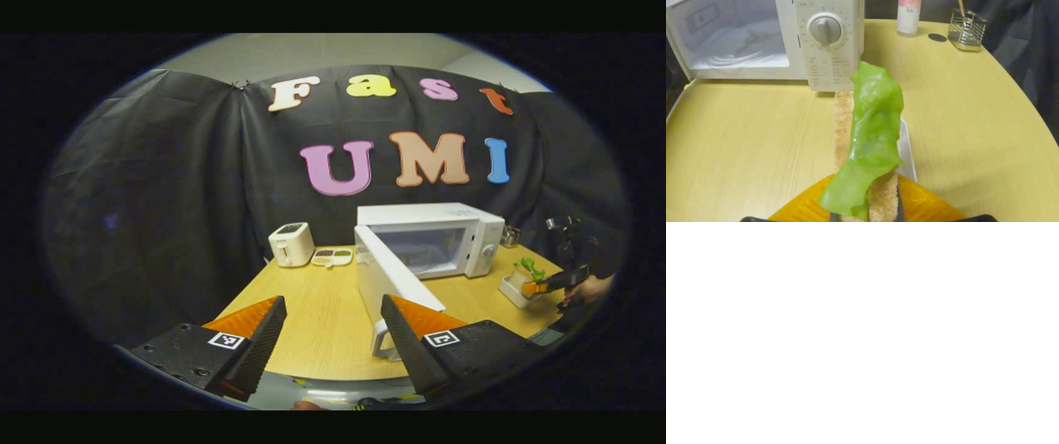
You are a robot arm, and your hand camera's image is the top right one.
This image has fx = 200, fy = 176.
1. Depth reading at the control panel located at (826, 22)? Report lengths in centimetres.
Around 22.2 cm.
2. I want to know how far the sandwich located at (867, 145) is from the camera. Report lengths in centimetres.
Around 10.1 cm.
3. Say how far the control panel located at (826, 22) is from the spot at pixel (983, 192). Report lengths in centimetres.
Around 33.1 cm.
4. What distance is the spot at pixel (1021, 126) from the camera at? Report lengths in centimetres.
Around 28.0 cm.
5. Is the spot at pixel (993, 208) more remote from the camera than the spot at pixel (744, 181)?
No.
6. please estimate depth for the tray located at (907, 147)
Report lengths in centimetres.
Around 23.0 cm.
